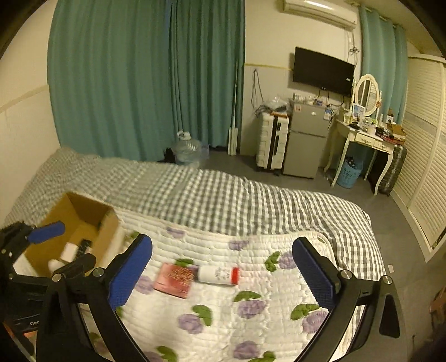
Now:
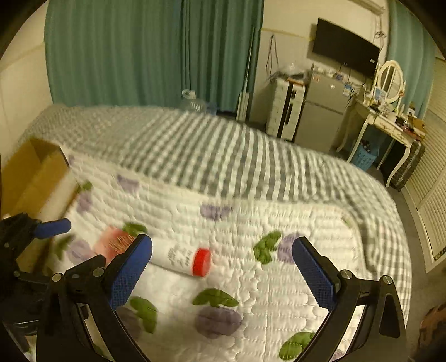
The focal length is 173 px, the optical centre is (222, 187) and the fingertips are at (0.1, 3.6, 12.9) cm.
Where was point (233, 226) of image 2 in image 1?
[251, 252]
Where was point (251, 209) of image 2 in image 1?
[260, 241]
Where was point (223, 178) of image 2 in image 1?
[238, 223]
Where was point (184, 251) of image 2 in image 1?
[224, 270]
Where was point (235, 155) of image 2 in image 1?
[243, 205]
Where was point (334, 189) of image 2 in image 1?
[313, 218]
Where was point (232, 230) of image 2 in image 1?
[250, 255]
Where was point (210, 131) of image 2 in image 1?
[223, 187]
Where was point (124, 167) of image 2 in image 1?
[168, 221]
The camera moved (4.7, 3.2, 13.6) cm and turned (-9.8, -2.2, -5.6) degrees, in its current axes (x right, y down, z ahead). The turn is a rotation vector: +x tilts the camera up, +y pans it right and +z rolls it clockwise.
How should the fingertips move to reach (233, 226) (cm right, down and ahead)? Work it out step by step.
In image 1: (251, 252)
Lens distortion: too large to triangulate
Depth ~ 21.0 cm
Right of the camera ~ 1.4 cm
Down from the camera ~ 4.9 cm
From the fingertips = (right, down, depth) - fingertips = (1.4, 4.9, 21.0) - (0.1, 3.6, 12.9) = (1.3, 1.3, 8.1) cm
Would the fingertips close on that exact spot? no
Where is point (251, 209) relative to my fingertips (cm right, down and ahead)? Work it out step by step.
In image 1: (260, 241)
Lens distortion: too large to triangulate
Depth ~ 21.1 cm
Right of the camera = (x - centre x) * depth / focal length = (251 - 222) * 21.1 / 173 = 3.5 cm
Down from the camera = (y - centre y) * depth / focal length = (209 - 187) * 21.1 / 173 = 2.7 cm
From the fingertips = (right, down, depth) - fingertips = (3.5, 2.7, 21.1) - (0.1, 3.6, 12.9) = (3.4, -0.9, 8.2) cm
Would the fingertips close on that exact spot? no
